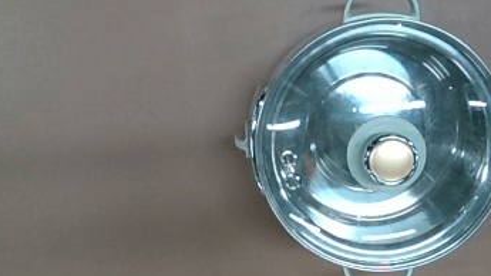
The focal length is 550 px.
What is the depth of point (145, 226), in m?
0.671
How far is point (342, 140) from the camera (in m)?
0.603
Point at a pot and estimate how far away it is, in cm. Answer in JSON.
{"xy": [384, 157], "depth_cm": 47.5}
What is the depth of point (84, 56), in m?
0.639
